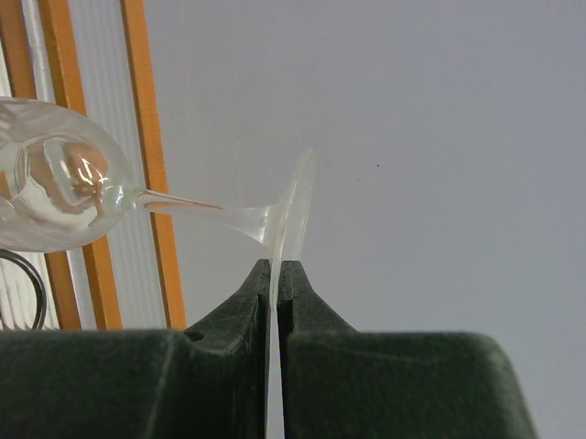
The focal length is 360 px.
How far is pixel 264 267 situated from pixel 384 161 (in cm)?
36.6

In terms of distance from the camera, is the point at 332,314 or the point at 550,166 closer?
the point at 332,314

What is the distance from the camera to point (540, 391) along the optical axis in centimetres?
46.9

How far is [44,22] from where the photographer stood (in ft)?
0.748

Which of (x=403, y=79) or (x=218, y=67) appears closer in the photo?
(x=403, y=79)

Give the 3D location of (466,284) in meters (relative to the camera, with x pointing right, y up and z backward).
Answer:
(0.223, -0.083, -0.466)

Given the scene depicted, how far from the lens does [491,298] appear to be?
1.515ft

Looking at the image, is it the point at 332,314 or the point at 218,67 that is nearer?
the point at 332,314

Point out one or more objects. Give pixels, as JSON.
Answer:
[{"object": "clear wine glass", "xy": [55, 178]}]

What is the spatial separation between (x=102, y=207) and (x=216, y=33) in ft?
1.349

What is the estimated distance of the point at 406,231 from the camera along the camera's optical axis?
0.471 m

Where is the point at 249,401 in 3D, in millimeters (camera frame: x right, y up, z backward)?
(-8, -31, -62)

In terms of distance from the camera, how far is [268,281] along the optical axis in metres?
0.115

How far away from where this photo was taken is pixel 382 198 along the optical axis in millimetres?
470

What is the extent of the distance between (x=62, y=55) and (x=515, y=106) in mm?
448

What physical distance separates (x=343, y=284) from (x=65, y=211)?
40.0 centimetres

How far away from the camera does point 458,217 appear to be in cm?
45.3

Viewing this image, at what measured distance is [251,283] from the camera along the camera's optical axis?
4.45 inches
